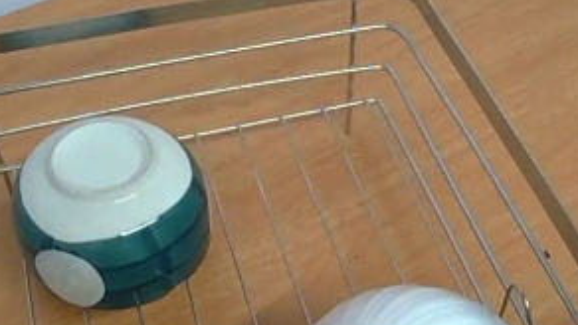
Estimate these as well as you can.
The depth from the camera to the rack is 53.5 centimetres.
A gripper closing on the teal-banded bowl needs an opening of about 10.5 centimetres.
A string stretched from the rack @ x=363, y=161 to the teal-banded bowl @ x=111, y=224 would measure 20.6 centimetres.
